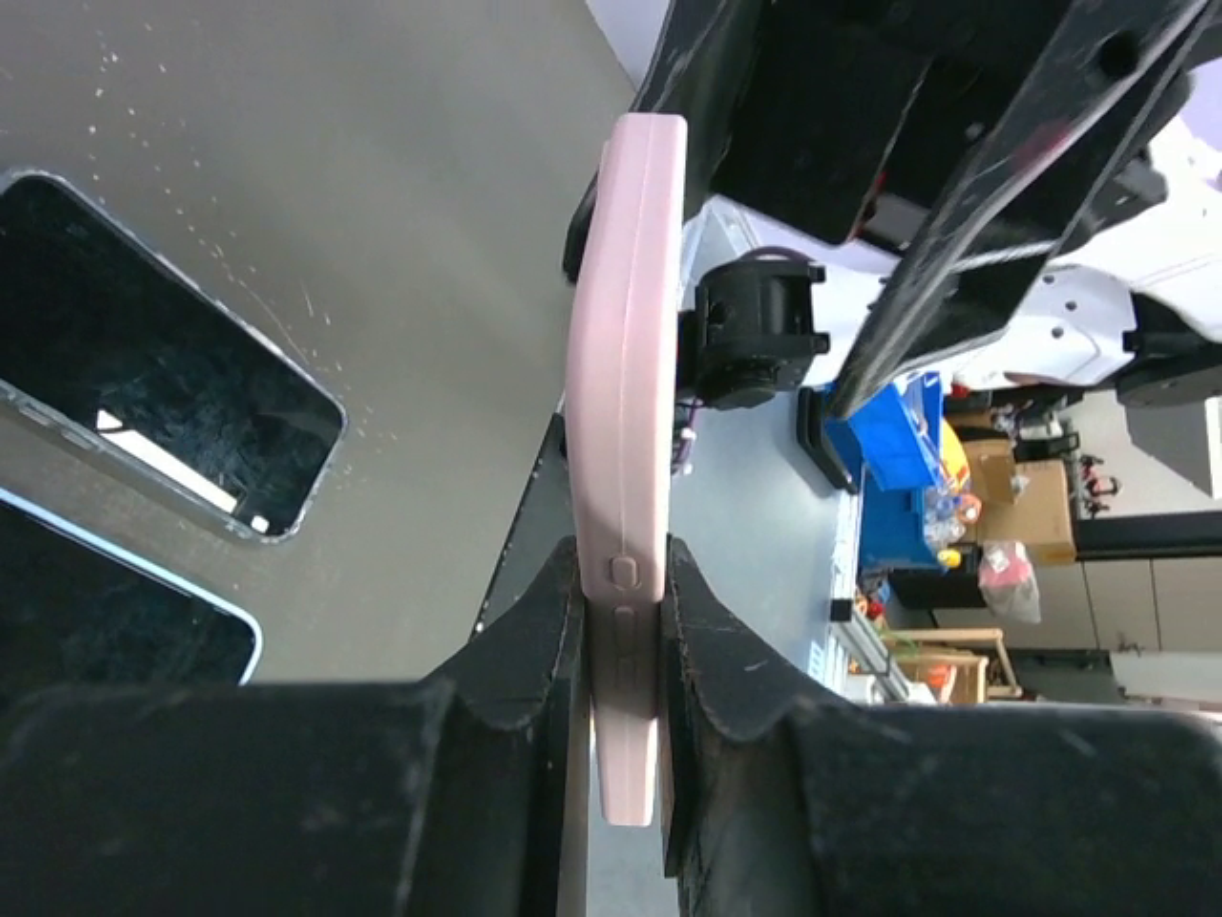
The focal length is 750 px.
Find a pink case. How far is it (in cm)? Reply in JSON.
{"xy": [625, 310], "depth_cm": 8.4}
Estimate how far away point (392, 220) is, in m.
0.393
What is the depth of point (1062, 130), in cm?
13.8
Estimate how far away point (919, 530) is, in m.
2.843
